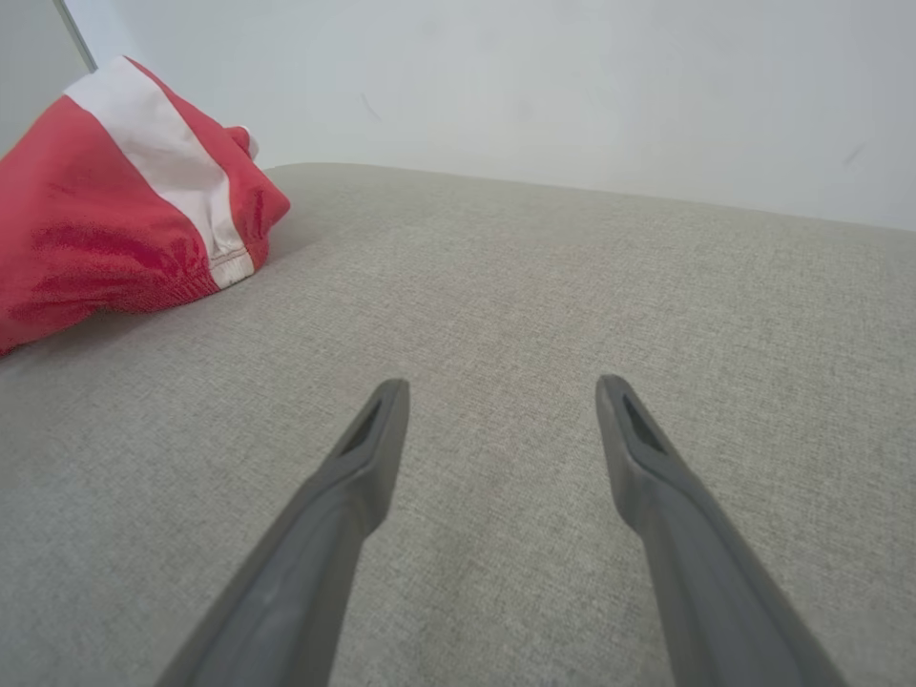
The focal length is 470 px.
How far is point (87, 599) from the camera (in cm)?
15.3
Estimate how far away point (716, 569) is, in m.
0.066
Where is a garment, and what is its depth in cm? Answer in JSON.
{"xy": [71, 230], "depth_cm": 21.6}
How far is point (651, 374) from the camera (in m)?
0.184
